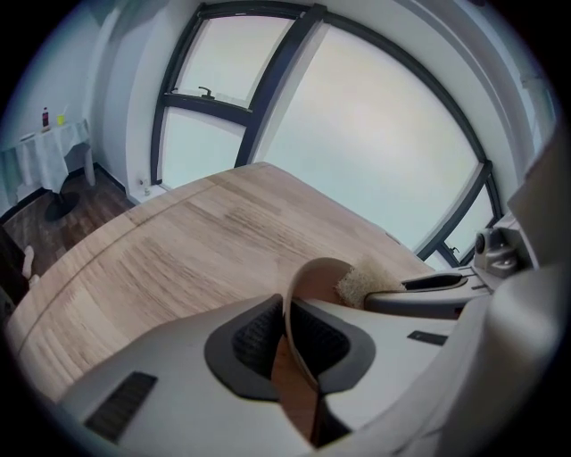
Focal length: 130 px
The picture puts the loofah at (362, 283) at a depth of 10.8 centimetres.
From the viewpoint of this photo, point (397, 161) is 64.6 centimetres away.
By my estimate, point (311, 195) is 42.0 centimetres from the camera.
